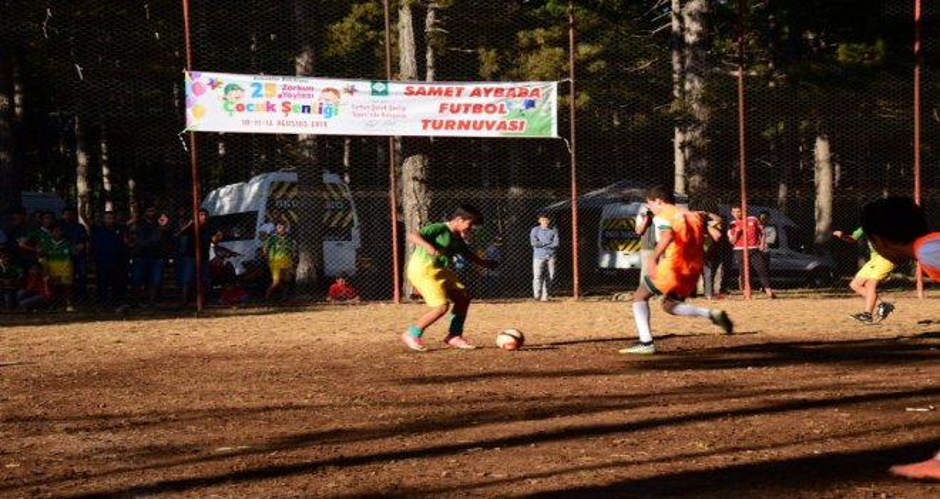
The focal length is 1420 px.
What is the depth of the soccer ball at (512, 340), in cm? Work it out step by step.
Edges: (495, 339), (524, 339)
True size ≈ 29.0 cm
Size in the image = 524 - 495 = 29 px
Depth = focal length · true size / size in the image = 1420 · 29.0 / 29 = 1420.0 cm
